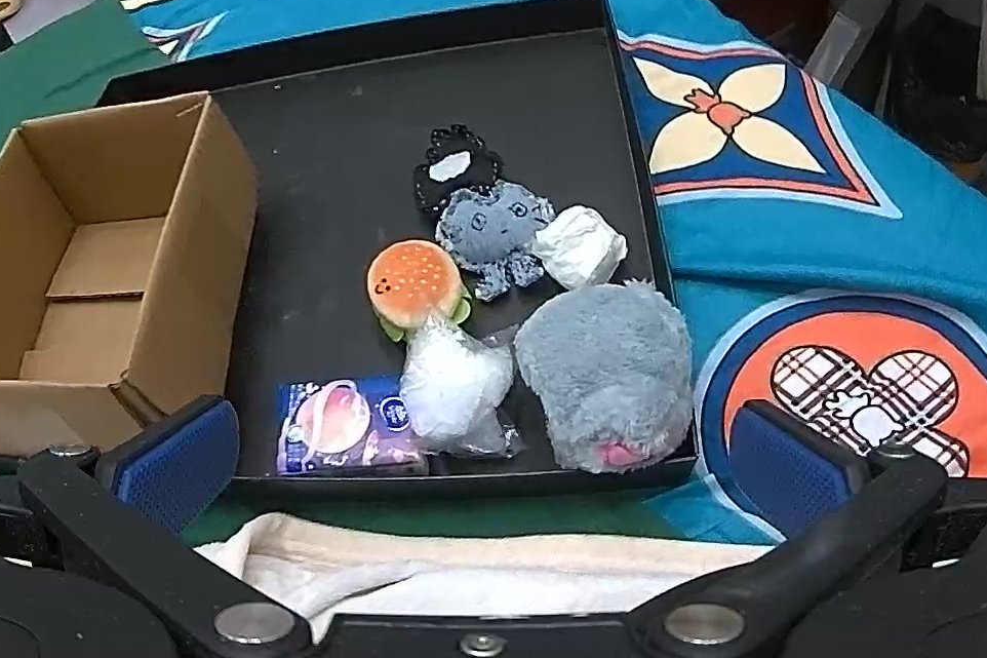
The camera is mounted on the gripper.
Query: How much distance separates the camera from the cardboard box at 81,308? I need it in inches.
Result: 17
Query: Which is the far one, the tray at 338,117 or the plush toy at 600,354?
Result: tray
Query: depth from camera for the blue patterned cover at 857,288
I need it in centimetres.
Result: 37
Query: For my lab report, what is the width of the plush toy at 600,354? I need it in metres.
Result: 0.06
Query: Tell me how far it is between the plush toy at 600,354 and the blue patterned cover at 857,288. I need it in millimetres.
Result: 169
